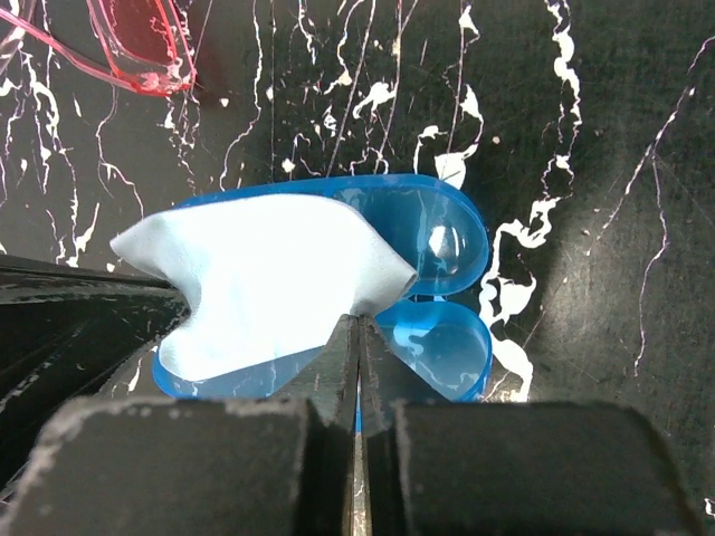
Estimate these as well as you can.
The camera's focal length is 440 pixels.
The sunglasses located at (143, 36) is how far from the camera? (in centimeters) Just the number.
23.4

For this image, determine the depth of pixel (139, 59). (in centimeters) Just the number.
23.7

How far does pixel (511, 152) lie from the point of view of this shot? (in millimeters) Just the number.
184

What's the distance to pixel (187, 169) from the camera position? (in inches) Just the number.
9.3

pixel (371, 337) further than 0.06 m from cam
Yes.

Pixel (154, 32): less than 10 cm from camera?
No.

